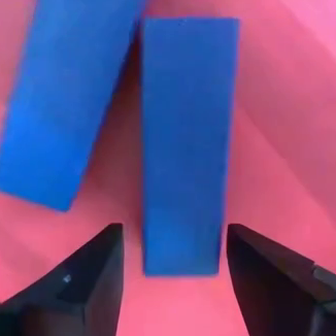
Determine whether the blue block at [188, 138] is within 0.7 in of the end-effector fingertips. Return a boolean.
false

